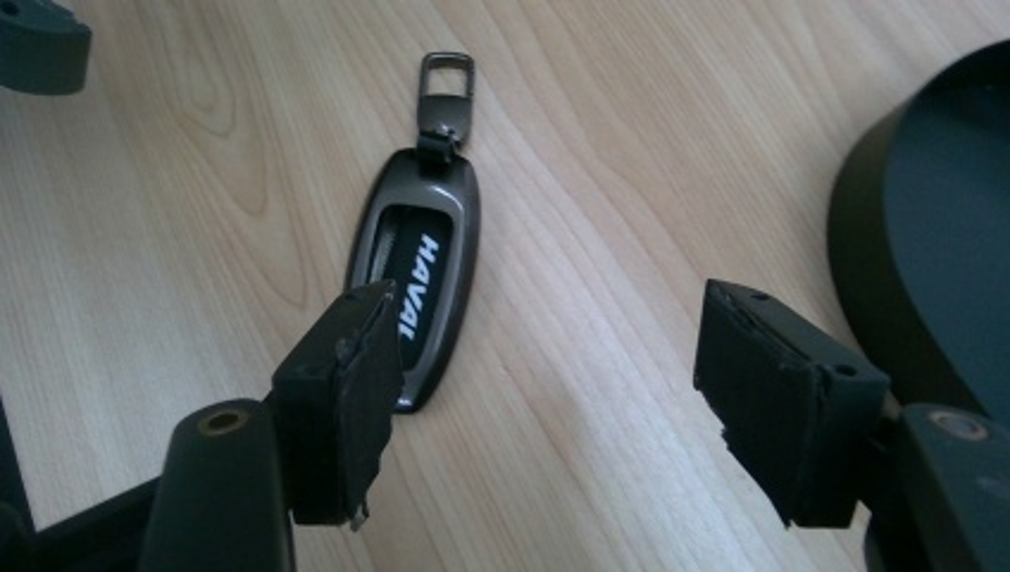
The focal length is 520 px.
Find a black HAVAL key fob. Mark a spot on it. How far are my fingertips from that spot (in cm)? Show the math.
Where the fingertips would meet: at (544, 325), depth: about 11.2 cm
Black HAVAL key fob: at (418, 227), depth: about 17.2 cm
Ahead = object depth - fingertip depth = 17.2 - 11.2 = 6.0 cm
Right of the fingertips: about -3.7 cm
Down from the fingertips: about -2.8 cm
Total distance = sqrt(ahead^2 + right^2 + down^2) = sqrt(6.0^2 + (-3.7)^2 + (-2.8)^2) = 7.6 cm
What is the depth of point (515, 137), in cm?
19.9
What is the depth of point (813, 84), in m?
0.208
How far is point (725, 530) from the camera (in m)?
0.162
